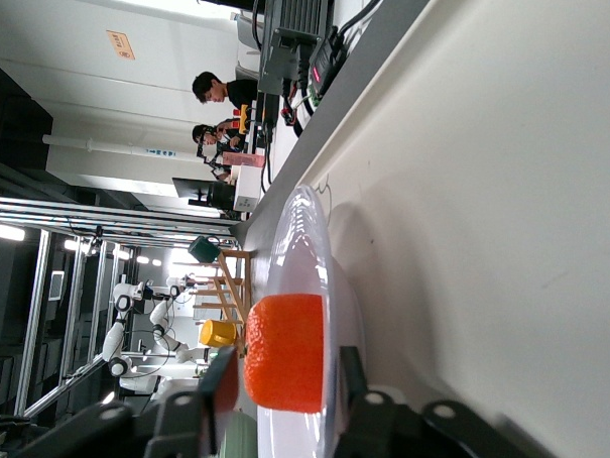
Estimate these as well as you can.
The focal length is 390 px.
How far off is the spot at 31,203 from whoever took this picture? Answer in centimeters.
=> 131.6 centimeters
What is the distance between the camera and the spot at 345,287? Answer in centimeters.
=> 20.3 centimeters
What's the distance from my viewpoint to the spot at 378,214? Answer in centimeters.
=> 20.7 centimeters
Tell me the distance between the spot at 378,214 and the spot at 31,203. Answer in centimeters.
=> 147.4 centimeters
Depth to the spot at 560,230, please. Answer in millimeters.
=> 95 millimeters
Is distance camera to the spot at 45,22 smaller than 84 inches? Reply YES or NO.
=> NO
